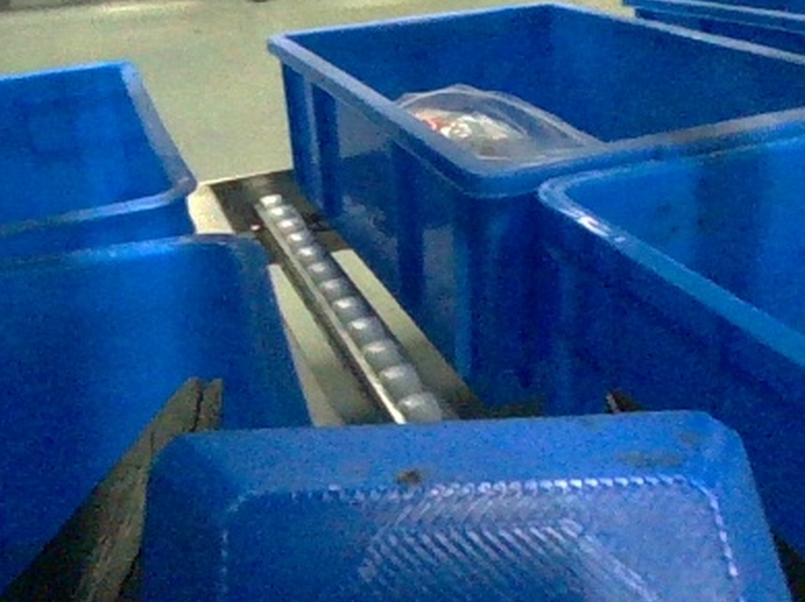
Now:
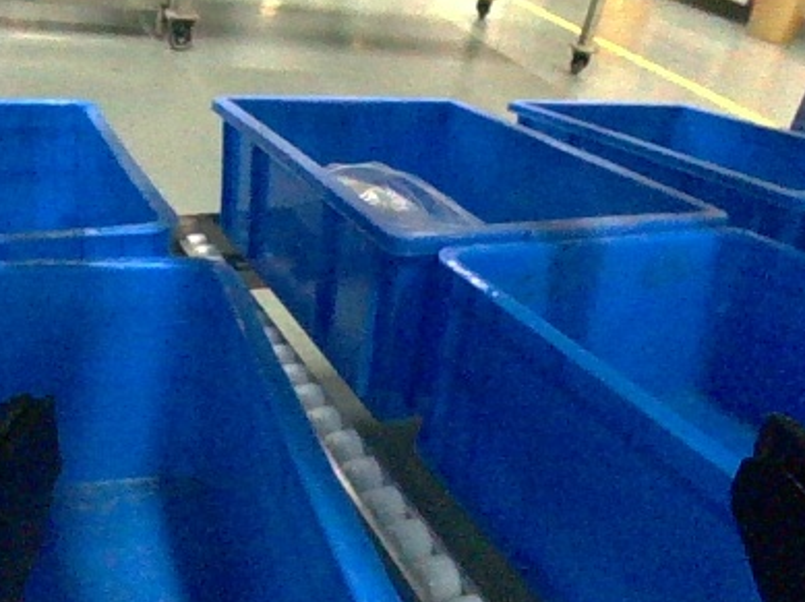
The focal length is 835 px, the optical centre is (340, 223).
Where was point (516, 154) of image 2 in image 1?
[636, 53]
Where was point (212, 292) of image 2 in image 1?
[224, 278]
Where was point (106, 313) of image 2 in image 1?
[105, 318]
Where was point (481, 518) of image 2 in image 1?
hidden
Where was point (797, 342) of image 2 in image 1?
out of view
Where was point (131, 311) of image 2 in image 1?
[135, 312]
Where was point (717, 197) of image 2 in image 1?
out of view
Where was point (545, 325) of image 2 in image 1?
[700, 279]
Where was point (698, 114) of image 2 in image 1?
out of view
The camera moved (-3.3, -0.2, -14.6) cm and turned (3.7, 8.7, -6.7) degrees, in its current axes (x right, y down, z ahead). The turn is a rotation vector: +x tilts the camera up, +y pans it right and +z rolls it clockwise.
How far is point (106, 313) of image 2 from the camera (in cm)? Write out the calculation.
In image 1: (105, 318)
Lens distortion: small
Without the rotation = (105, 318) rotated by (-3.7, -8.7, 6.7) degrees = (-55, 342)
Disparity in x = -55 − 106 = -161 px
Pixels from centre = -55 − 340 = -395 px
Depth = (focal length × move right − pixels from centre × move ahead) ÷ disparity = (835 × (-3.3) − (-395) × (-14.6)) ÷ (-161) = (-2755.5 − 5767) ÷ (-161) = -8522.5 ÷ (-161) = 52.9 cm
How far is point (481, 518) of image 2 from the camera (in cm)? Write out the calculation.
In image 1: hidden, so can't triangulate
Depth ≈ 57.6 cm
